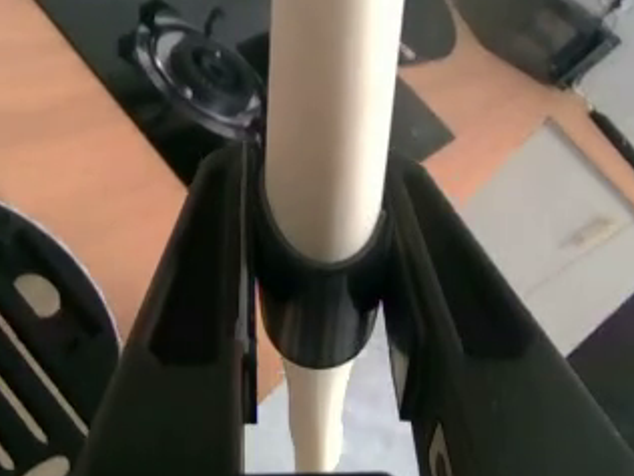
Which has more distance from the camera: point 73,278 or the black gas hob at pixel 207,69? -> black gas hob at pixel 207,69
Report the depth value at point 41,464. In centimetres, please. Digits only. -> 20.3
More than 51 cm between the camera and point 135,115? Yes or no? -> Yes
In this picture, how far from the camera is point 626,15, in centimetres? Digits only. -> 174.4
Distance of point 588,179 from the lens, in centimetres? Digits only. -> 157.5
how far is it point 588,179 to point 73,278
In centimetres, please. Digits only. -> 151.6
